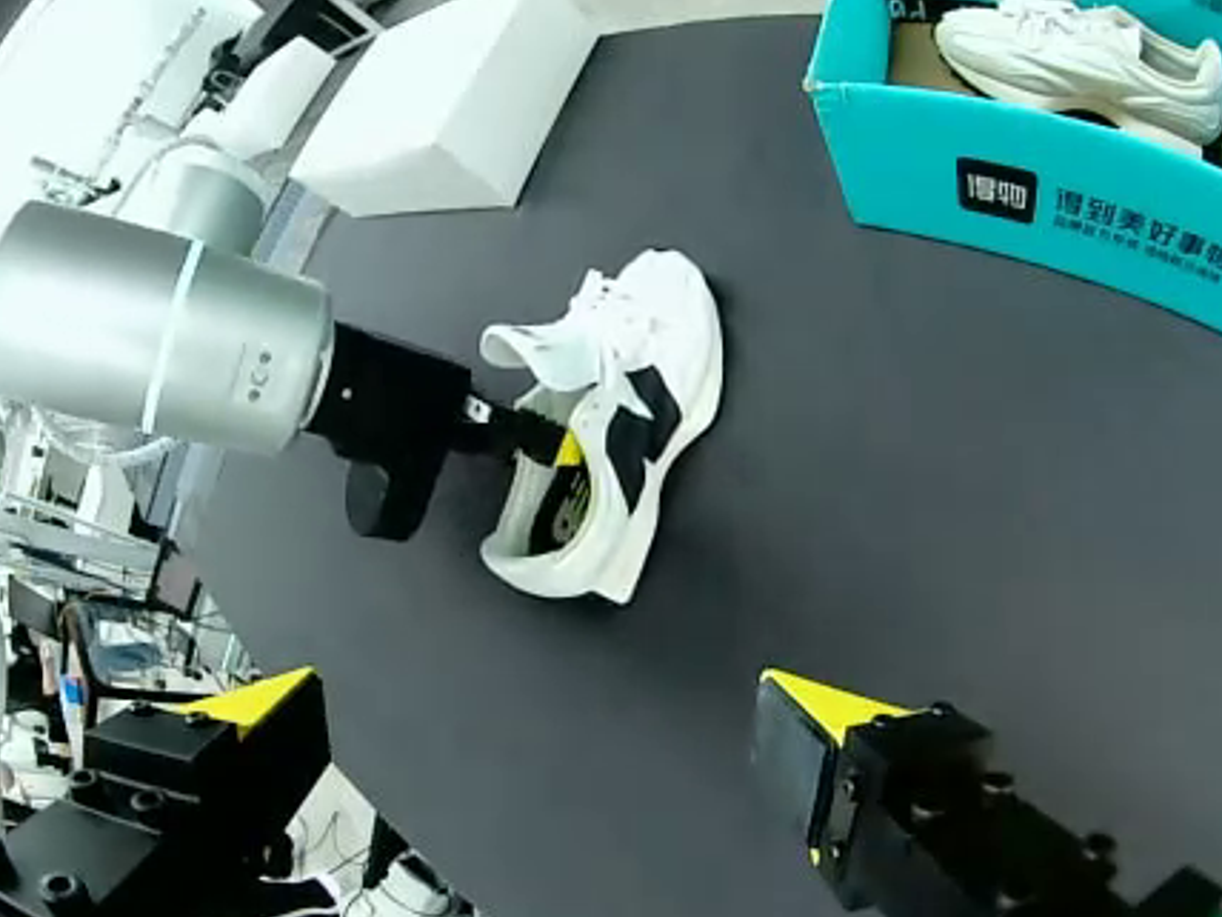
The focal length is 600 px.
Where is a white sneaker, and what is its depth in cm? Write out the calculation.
Pixel: (629, 361)
Opposite edges: (599, 592), (603, 278)
Span in pixels = sqrt((603 - 599)^2 + (592 - 278)^2) = 314 px
Actual span: about 24.1 cm
Distance = focal length * actual span / span in pixels = 600 * 24.1 / 314 = 46.1 cm
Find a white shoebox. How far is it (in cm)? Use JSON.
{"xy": [438, 118], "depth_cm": 55.5}
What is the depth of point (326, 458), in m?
0.749
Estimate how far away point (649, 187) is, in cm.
55.0
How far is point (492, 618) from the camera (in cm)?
52.7
